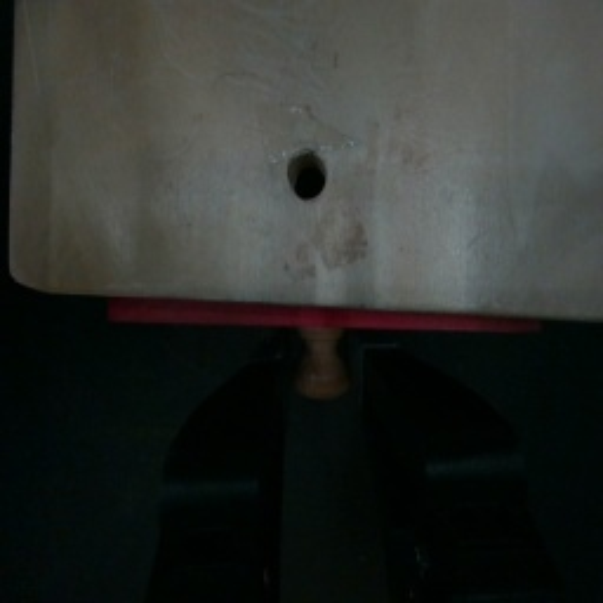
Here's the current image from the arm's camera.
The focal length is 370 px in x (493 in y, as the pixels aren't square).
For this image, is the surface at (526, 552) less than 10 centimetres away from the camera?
yes
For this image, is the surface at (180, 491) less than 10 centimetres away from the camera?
yes
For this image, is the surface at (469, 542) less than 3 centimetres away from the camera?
no
